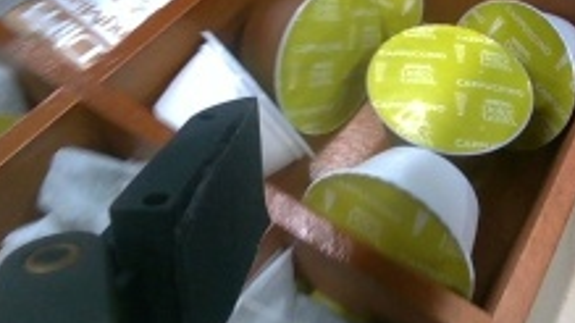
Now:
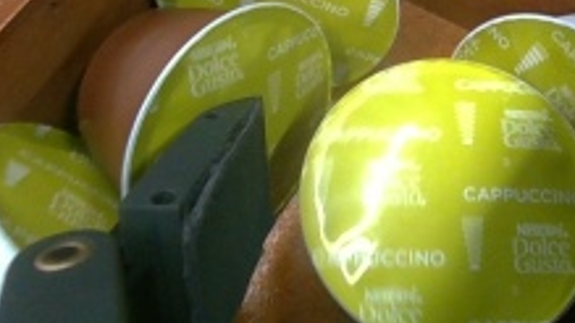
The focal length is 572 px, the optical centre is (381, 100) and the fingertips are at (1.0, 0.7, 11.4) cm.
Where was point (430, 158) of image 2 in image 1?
[438, 65]
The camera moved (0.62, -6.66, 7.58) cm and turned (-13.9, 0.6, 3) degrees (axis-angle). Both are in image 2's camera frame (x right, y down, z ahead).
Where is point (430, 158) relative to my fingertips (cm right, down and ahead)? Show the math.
Match in image 1: (438, 65)
Lens distortion: small
Without the rotation = (438, 65) rotated by (13.9, -0.6, -3) degrees = (429, -82)
Disparity in y = -82 - 158 = -240 px
Pixels from centre = -82 - 100 = -182 px
Depth = (focal length * move down - pixels from centre * move ahead) / disparity = (572 * (-6.66) - (-182) * 7.58) / (-240) = (-3809.52 - (-1379.56)) / (-240) = -2429.96 / (-240) = 10.1 cm
Right of the camera = (x - centre x) * depth / focal length = (430 - 381) * 10.1 / 572 = 0.9 cm
Down from the camera = (y - centre y) * depth / focal length = (158 - 100) * 10.1 / 572 = 1.0 cm
Offset = (right, down, depth) - fingertips = (0.9, 1.0, 10.1) - (1.0, 0.7, 11.4) = (-0.1, 0.3, -1.3) cm
Between the fingers? yes
